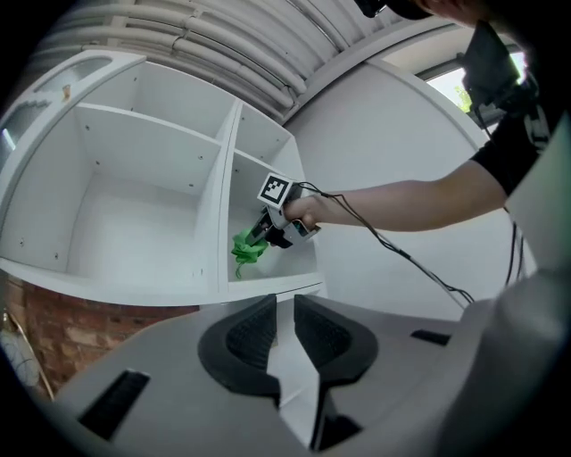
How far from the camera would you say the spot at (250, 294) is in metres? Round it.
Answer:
Maybe 0.21 m.
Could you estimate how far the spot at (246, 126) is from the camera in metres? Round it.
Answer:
Roughly 0.49 m from the viewpoint.
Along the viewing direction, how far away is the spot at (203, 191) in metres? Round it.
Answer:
About 0.34 m from the camera.
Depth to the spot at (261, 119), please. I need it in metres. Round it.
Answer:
About 0.47 m from the camera.
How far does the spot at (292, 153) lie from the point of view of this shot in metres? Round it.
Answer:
About 0.55 m from the camera.
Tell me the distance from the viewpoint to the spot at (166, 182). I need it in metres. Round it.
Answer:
Close to 0.33 m.
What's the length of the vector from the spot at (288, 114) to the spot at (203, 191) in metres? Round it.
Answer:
They're about 1.17 m apart.
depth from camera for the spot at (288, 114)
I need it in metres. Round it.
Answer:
Looks like 1.00 m.
